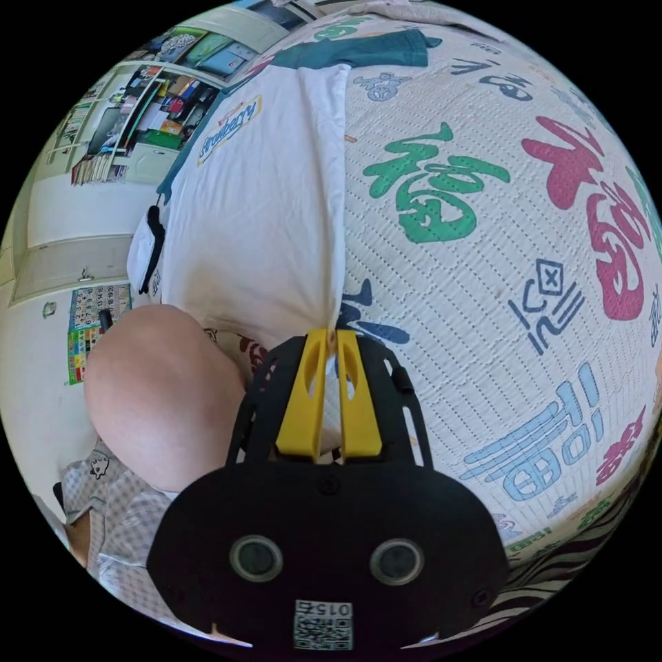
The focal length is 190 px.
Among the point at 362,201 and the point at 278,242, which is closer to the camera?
the point at 362,201

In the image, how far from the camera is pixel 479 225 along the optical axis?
96 millimetres

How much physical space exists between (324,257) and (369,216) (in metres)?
0.050

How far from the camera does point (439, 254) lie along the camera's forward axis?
0.375 ft

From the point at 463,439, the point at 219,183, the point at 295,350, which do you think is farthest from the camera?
the point at 219,183

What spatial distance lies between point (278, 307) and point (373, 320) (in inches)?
3.93

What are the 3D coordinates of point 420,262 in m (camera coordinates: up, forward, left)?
(0.051, 0.122, -0.062)

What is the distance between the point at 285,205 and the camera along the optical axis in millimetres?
167

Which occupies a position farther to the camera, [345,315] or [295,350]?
[345,315]

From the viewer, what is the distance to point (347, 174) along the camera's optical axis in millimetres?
132

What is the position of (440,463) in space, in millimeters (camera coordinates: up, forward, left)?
(-119, 140, -103)

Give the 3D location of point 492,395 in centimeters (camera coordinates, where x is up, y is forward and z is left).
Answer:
(-4.6, 11.3, -12.2)

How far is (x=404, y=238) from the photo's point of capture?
0.124 metres

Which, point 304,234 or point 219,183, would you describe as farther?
point 219,183

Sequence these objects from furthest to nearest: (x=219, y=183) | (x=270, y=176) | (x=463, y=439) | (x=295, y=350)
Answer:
(x=219, y=183), (x=270, y=176), (x=463, y=439), (x=295, y=350)

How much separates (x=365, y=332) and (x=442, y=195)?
0.121 meters

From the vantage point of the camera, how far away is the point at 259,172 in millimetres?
182

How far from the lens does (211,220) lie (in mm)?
236

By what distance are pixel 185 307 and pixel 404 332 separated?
407mm

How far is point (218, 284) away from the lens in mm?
246

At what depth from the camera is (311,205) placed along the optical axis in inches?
5.99

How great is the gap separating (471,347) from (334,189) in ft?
0.545

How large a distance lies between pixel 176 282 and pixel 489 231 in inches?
20.48
